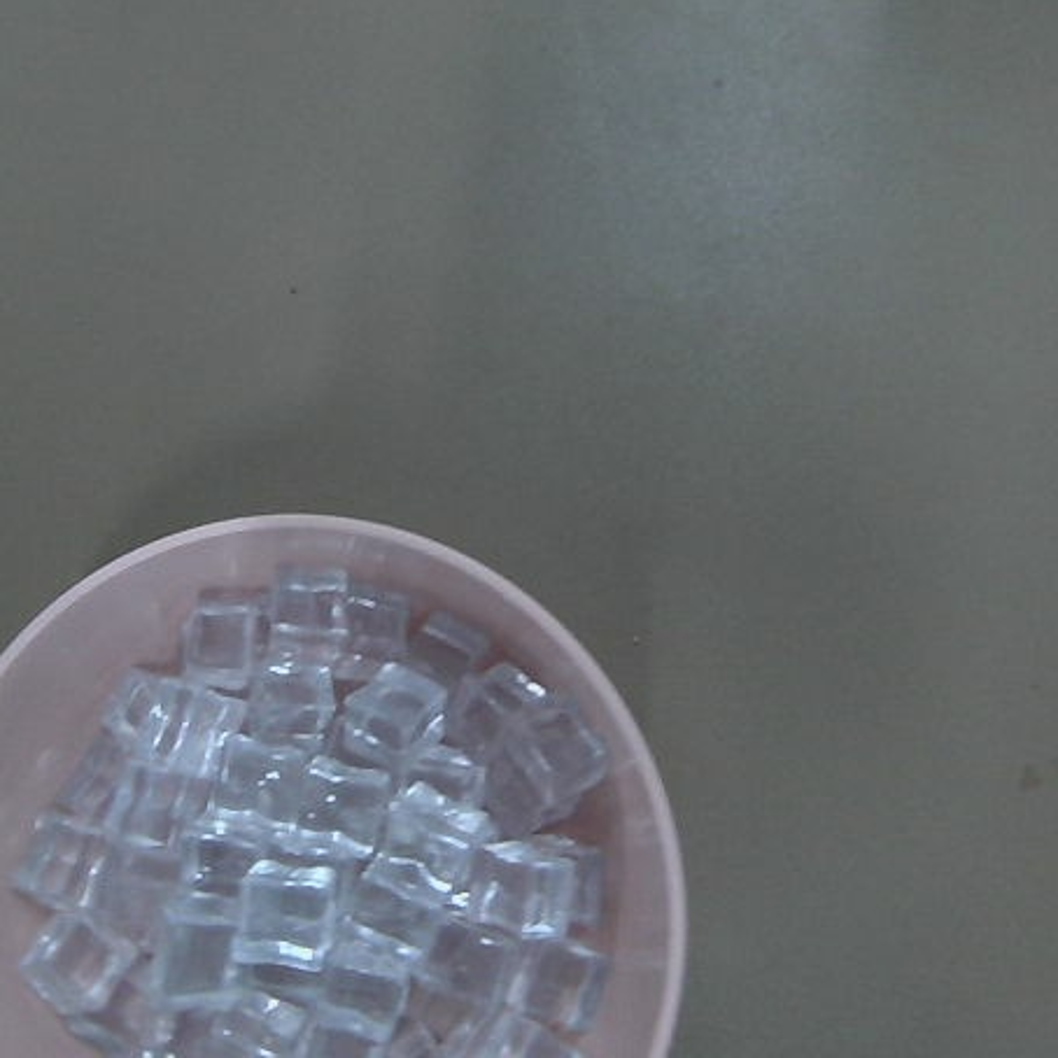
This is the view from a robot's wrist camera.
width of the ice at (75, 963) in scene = 2.7 centimetres
